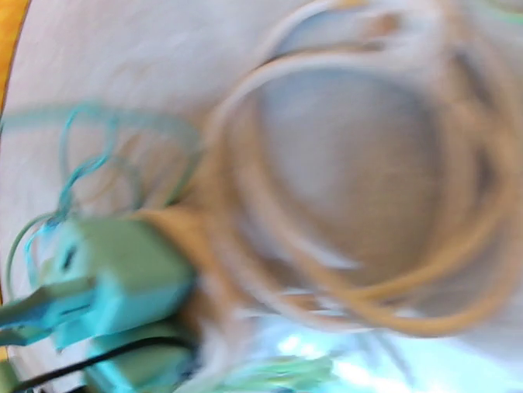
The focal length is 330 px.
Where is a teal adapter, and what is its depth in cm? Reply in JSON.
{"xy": [141, 276], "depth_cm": 10.6}
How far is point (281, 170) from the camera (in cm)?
13.7
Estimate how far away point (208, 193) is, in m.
0.159
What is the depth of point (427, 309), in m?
0.105
